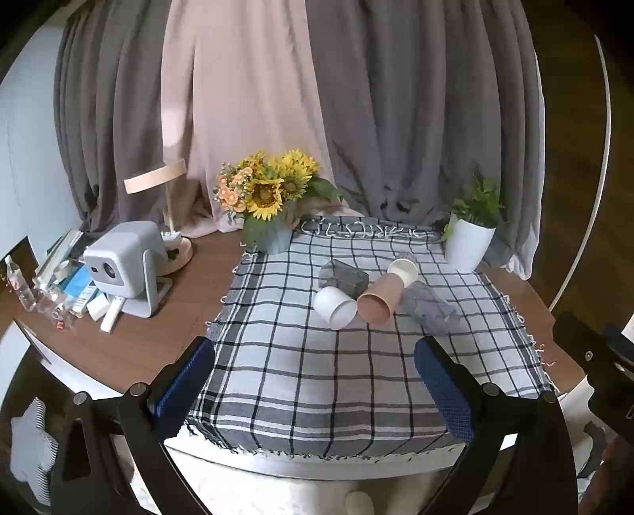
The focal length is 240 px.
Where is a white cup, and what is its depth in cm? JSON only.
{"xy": [334, 307], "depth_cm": 42.0}
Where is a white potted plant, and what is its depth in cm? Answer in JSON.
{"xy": [470, 241], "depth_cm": 55.0}
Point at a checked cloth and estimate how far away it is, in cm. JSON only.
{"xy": [317, 375], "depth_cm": 37.2}
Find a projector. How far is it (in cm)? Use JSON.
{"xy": [126, 264], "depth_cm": 37.1}
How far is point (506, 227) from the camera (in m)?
0.557
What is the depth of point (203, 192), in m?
0.752
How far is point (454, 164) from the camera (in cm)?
61.0
